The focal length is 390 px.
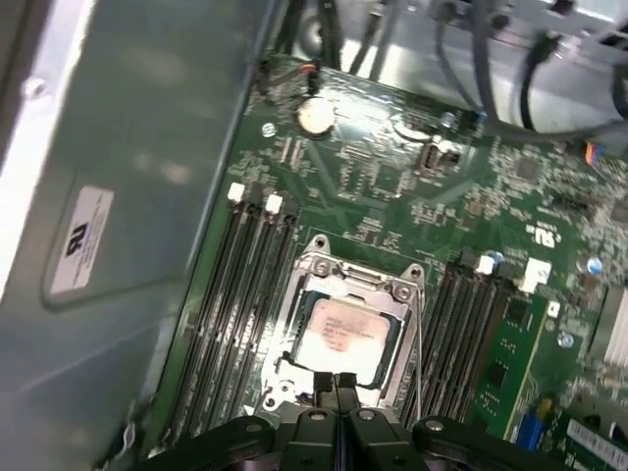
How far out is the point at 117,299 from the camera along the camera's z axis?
0.463 feet

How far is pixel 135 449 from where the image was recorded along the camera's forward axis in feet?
0.69

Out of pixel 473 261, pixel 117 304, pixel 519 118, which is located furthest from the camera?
pixel 519 118

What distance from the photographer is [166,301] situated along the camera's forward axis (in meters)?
0.20

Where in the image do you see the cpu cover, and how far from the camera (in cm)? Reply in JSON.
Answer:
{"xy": [405, 324], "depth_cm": 21.5}

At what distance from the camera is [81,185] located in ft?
0.32

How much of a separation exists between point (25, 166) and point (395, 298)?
0.585ft

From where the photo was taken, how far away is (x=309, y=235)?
0.715 feet

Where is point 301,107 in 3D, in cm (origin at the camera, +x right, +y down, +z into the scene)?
(-0.5, -7.3, 21.3)

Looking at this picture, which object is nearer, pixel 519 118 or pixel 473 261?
pixel 473 261

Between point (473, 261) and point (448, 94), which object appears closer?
point (473, 261)

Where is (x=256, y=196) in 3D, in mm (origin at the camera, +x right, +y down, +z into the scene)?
(-28, -22, 201)

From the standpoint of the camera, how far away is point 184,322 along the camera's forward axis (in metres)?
0.22

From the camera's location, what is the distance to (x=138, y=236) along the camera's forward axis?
0.14m

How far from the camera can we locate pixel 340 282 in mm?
212

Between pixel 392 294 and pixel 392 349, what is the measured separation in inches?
1.22

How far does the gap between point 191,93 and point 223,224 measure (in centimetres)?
8.6
